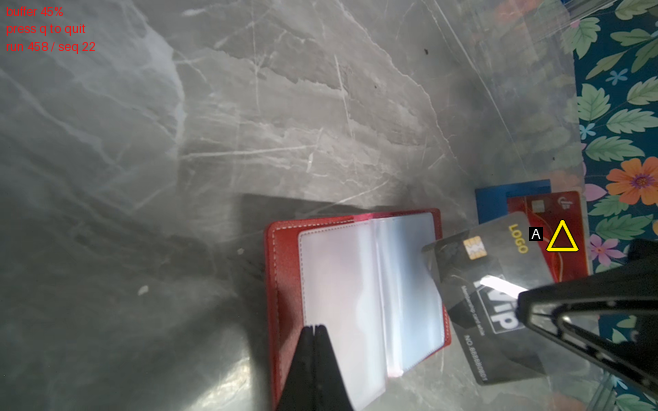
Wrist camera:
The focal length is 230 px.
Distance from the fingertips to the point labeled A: twenty-five centimetres.
